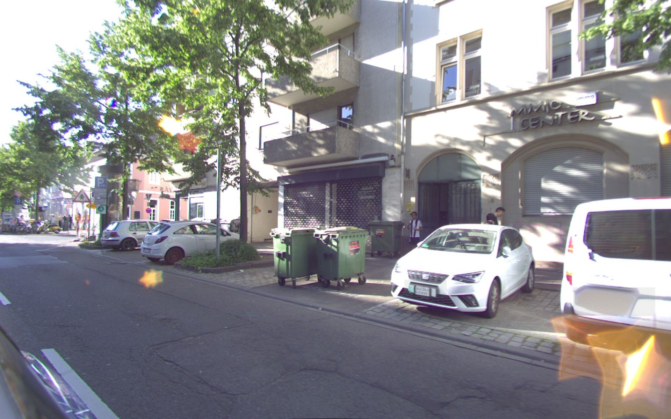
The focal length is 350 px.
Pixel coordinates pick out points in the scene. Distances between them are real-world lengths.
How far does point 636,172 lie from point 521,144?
2846mm

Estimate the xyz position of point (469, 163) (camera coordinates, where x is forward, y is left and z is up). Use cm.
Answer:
(1203, -480, 149)

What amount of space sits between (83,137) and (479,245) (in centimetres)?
1822

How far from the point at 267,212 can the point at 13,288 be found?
14.3m

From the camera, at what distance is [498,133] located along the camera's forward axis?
11.2m

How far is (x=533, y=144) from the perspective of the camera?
10.6 meters

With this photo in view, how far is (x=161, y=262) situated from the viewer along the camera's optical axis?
37.7 ft

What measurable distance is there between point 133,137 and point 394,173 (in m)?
13.1

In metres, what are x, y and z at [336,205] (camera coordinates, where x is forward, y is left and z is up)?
(15.50, -0.26, 0.14)

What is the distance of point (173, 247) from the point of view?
11712 millimetres

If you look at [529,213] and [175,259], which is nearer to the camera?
[529,213]

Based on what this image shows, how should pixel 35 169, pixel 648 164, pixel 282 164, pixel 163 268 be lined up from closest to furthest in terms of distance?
pixel 648 164, pixel 163 268, pixel 282 164, pixel 35 169

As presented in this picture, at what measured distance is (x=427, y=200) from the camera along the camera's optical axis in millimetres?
13406

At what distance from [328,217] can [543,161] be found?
8.56 m

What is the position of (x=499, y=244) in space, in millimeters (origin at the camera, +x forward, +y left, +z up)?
(6131, -2976, -626)

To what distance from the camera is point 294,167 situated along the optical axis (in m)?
17.1

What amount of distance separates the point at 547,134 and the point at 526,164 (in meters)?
1.07

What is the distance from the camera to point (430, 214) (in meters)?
13.5

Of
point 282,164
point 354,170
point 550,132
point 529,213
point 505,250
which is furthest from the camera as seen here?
point 282,164

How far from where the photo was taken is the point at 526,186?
10961mm

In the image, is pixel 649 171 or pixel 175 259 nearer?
pixel 649 171

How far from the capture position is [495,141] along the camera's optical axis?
1124 centimetres
